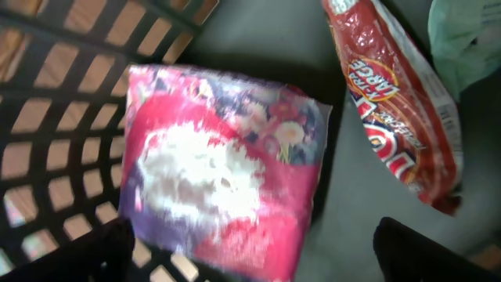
What's the distance to the pale green packet at x=465, y=19 from the camera position? [centimetres]
13.9 cm.
By how much should the gripper move forward to bring its tips level with the red snack packet at x=404, y=102? [centimetres]
7.2 cm.
how much to nudge the hand left or right for the pale green packet at x=465, y=19
[centimetres]
11.8 cm right.
how do i move the hand so it points straight at the red snack packet at x=404, y=102, left/right and up/down
[centimetres]
8.9 cm right / 2.8 cm up.
If I want the jaws centered on the pale green packet at x=465, y=19 vertically in the wrist view, how far up or down do I go? [centimetres]
7.1 cm up.
